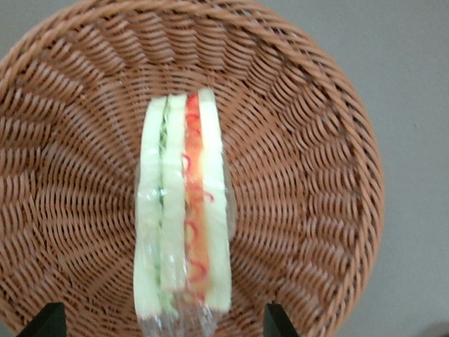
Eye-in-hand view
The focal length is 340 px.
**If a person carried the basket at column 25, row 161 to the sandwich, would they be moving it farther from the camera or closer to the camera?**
Closer.

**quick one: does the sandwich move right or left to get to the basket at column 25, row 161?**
Left.

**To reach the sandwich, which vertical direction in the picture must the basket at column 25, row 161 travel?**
Down.

